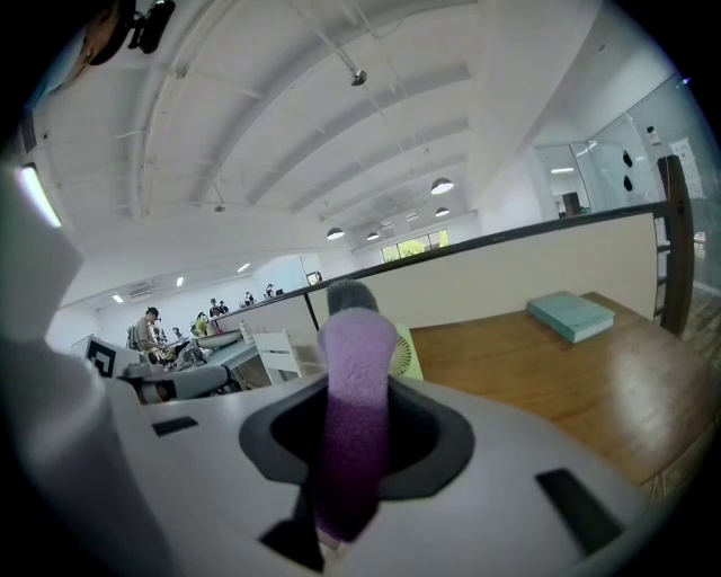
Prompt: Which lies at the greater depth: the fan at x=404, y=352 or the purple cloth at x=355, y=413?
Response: the fan

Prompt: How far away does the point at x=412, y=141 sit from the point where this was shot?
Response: about 295.6 cm

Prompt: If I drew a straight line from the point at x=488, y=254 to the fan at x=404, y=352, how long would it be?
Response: about 44.3 cm

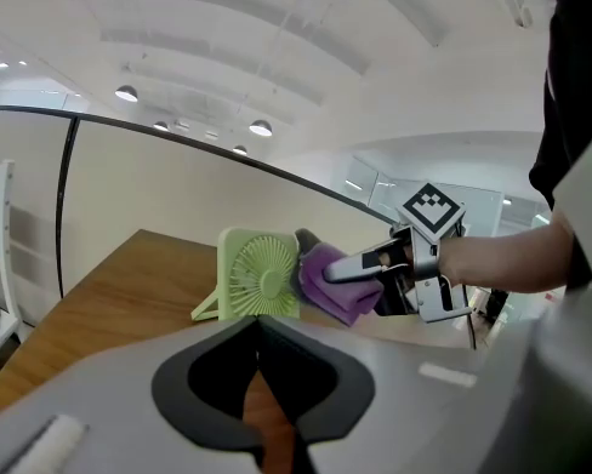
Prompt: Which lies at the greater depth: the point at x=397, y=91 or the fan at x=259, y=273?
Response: the point at x=397, y=91

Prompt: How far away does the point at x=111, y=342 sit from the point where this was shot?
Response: about 11.7 cm

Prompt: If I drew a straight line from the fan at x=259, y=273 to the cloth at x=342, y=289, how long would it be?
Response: about 11.3 cm

